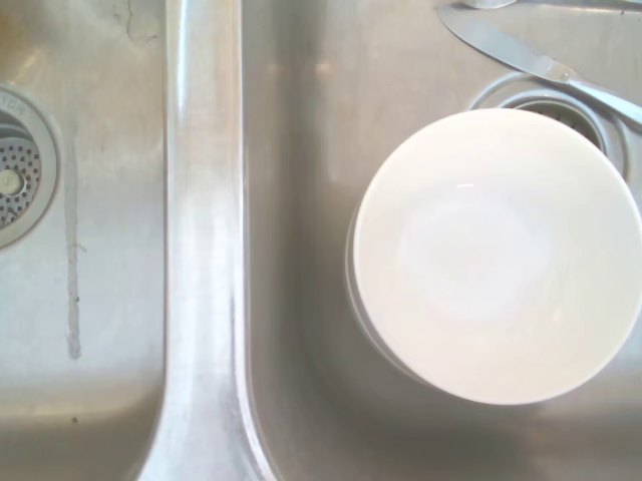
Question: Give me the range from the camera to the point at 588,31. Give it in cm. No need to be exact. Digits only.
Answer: 42

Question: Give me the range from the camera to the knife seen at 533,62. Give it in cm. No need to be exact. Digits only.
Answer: 42

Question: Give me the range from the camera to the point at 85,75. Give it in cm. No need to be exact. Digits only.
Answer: 42

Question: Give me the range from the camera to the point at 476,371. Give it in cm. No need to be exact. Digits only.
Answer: 31

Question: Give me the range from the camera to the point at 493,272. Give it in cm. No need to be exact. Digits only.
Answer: 32

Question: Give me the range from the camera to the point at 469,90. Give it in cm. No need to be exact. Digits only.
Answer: 42

